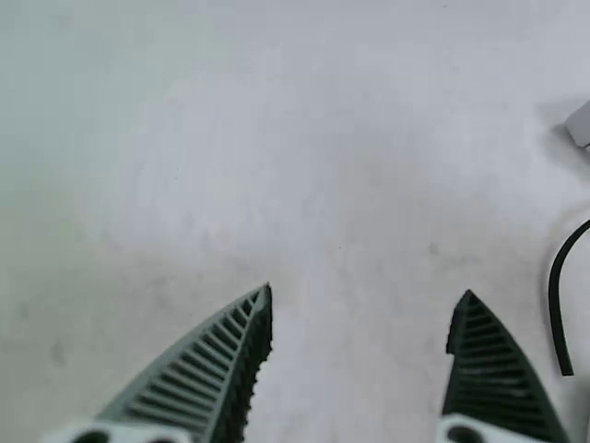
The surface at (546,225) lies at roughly 9 in from the camera.
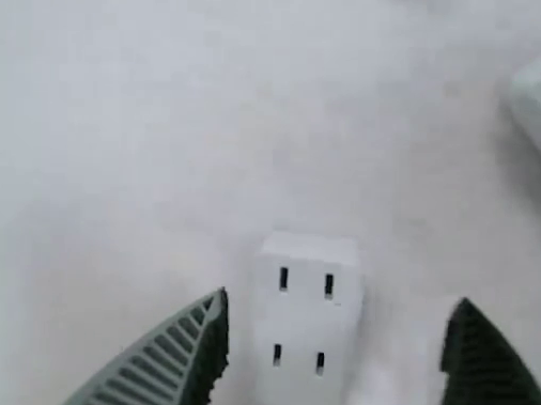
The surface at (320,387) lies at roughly 5 in from the camera.
